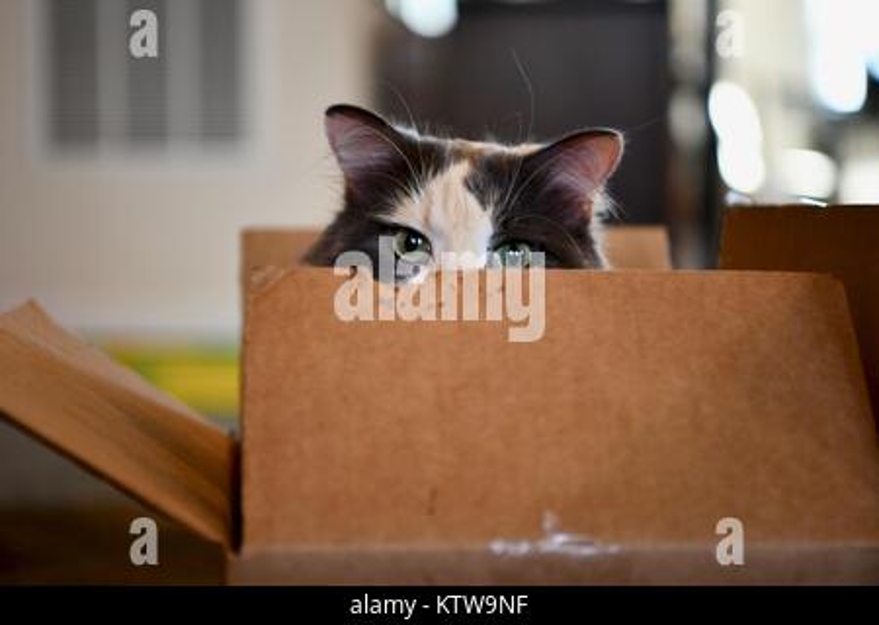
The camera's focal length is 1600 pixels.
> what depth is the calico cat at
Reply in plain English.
The distance between the lens and the calico cat is 24.5 in.
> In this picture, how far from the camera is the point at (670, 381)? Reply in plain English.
From where the picture was taken, the point at (670, 381) is about 18.6 in away.
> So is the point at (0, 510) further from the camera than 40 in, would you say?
Nope.
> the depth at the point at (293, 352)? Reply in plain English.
The point at (293, 352) appears at a camera distance of 18.3 in.
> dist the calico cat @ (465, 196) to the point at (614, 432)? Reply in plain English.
A string stretched from the calico cat @ (465, 196) to the point at (614, 432) would measure 7.2 in.
